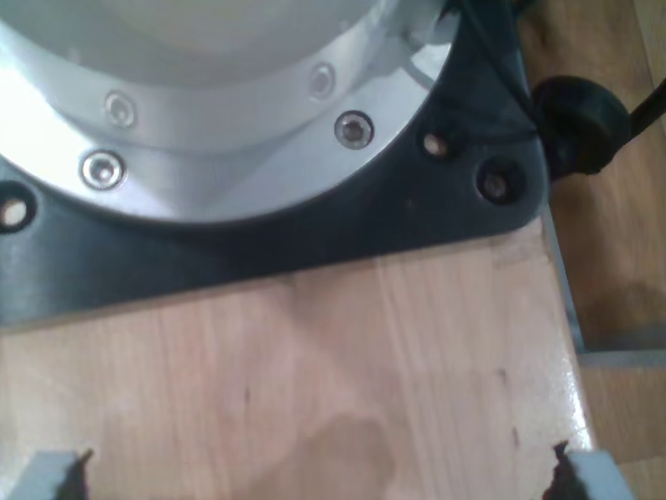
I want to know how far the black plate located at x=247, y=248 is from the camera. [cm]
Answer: 16.4
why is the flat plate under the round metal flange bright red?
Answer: It's not red, it's black.
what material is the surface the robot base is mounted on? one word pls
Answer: Wood
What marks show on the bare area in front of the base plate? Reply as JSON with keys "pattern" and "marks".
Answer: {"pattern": "streaky grain", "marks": "small dark flecks"}
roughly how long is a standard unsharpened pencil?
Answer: About 19 cm
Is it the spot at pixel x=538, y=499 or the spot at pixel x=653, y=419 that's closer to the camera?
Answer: spot at pixel x=538, y=499
